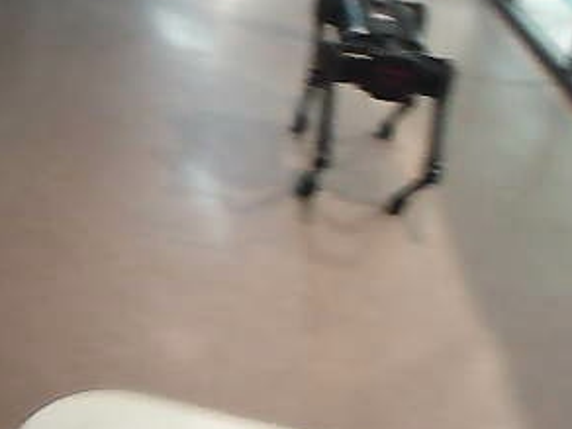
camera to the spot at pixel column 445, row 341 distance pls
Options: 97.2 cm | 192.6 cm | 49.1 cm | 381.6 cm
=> 192.6 cm
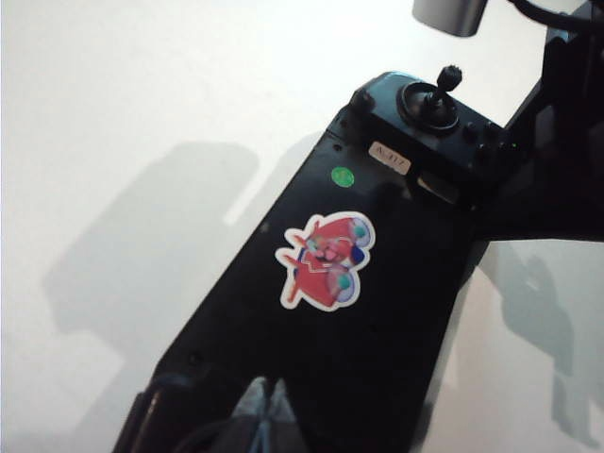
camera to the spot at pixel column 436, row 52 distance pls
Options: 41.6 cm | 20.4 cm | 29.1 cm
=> 29.1 cm
